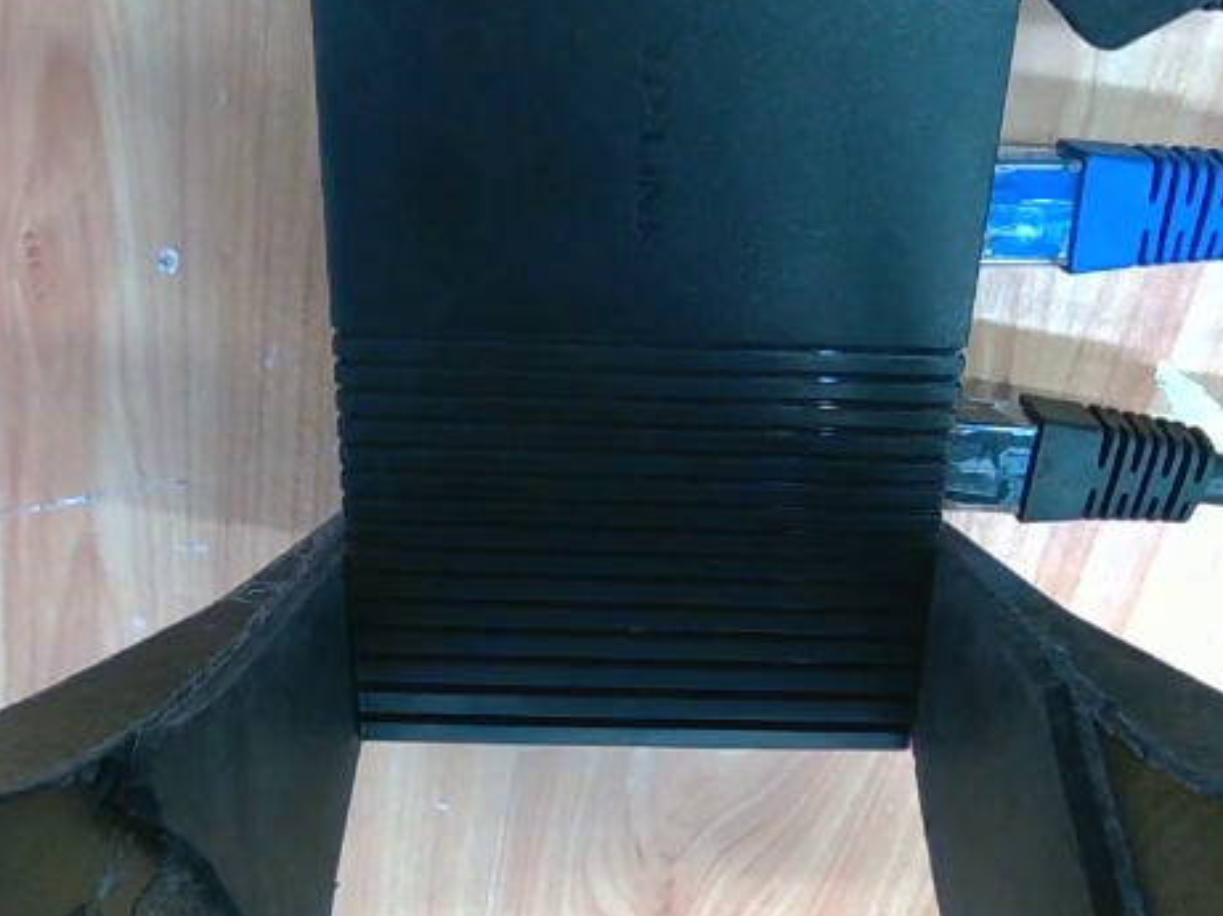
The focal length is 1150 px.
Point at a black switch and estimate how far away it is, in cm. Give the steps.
Position in the image: (651, 232)
Endpoints: (330, 252), (982, 252)
Size in pixels = 982 − 330 = 652 px
True size ≈ 6.4 cm
Depth = focal length × true size / size in pixels = 1150 × 6.4 / 652 = 11.3 cm
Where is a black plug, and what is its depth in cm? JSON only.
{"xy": [1089, 465], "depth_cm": 13.3}
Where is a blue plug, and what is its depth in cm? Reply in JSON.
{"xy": [1128, 205], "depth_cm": 12.2}
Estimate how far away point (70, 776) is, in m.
0.07
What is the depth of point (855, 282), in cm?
11.4
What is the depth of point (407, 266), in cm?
11.2
